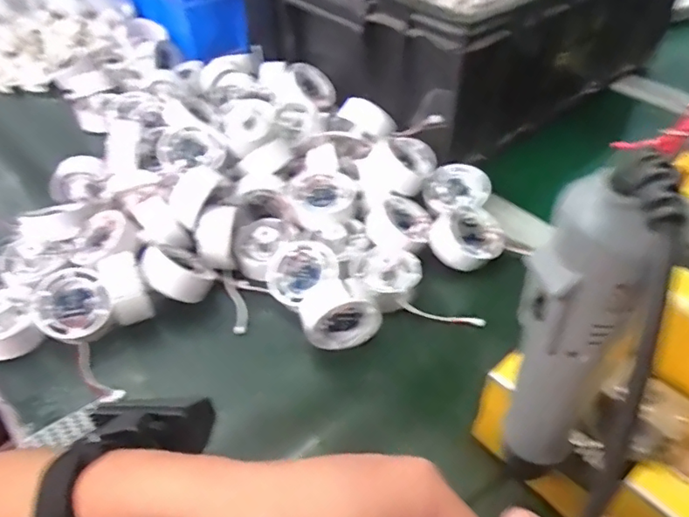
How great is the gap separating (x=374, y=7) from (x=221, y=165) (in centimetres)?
20.6

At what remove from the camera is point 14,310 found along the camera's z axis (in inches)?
16.83

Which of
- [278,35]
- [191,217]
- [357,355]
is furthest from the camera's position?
[278,35]

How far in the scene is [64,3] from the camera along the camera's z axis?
85.9 cm

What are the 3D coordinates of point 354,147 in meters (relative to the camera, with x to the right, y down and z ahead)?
(0.010, -0.116, 0.572)

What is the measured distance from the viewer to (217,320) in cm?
43.5

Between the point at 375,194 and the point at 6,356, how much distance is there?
323mm

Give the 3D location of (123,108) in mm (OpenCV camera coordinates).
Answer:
(-258, -175, 640)

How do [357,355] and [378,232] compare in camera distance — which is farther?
[378,232]

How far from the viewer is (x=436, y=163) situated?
54.0 centimetres

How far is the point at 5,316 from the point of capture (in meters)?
0.421

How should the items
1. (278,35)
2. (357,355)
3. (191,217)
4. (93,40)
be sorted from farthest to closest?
1. (93,40)
2. (278,35)
3. (191,217)
4. (357,355)

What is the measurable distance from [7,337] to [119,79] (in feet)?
1.398

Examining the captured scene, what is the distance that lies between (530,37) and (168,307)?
0.412 m

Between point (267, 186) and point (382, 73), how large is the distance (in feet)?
0.585

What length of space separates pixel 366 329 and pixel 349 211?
0.118m

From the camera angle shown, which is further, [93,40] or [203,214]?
[93,40]

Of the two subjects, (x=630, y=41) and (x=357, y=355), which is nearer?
(x=357, y=355)

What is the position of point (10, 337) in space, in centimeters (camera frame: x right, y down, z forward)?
(-24.9, 5.9, 40.8)

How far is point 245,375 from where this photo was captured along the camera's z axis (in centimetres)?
41.9

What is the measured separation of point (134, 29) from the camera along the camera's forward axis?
719mm

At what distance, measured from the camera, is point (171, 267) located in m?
0.429

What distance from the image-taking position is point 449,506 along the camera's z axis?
0.219 metres
